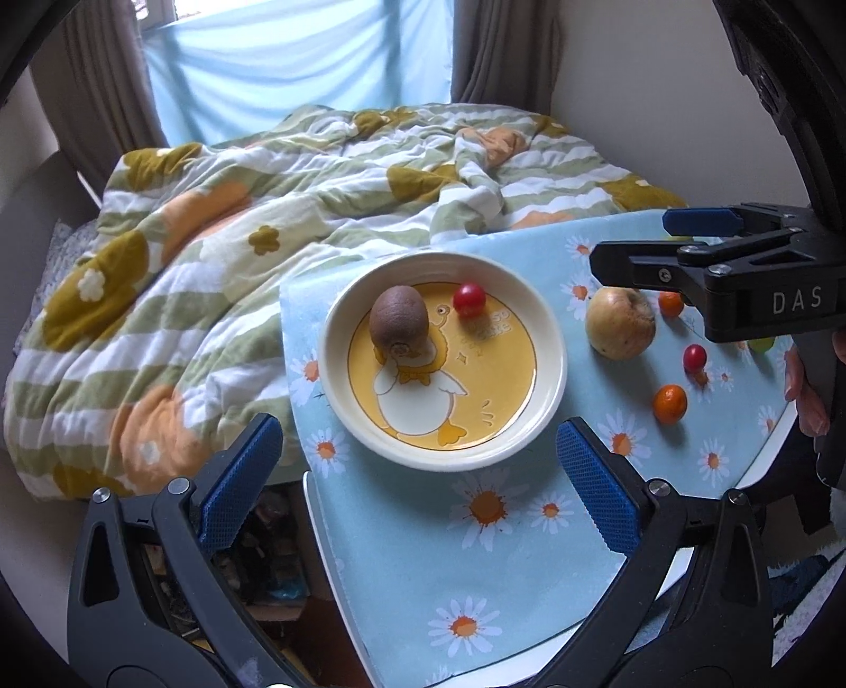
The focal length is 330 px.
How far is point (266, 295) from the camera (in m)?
0.553
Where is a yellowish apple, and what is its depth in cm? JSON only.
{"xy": [621, 323], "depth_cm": 24.1}
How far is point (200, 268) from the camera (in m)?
0.526
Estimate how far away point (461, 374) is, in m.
0.269
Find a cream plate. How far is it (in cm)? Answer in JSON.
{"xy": [549, 338], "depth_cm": 26.6}
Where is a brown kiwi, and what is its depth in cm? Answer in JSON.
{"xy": [398, 319], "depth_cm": 25.6}
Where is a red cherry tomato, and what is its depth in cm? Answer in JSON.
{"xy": [470, 300], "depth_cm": 28.5}
